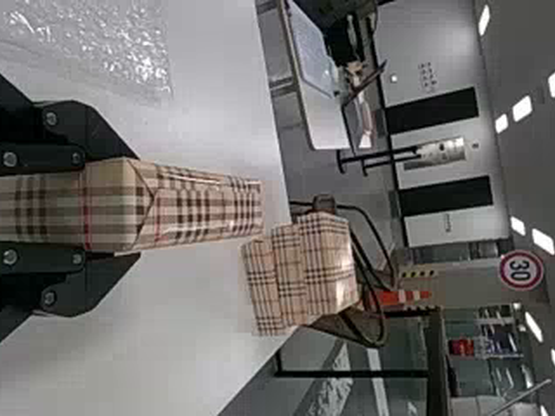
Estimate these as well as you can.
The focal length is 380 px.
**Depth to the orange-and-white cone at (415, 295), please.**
440.4 centimeters

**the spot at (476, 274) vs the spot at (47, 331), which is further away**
The spot at (476, 274)

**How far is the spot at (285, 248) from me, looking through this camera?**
39.2 centimeters

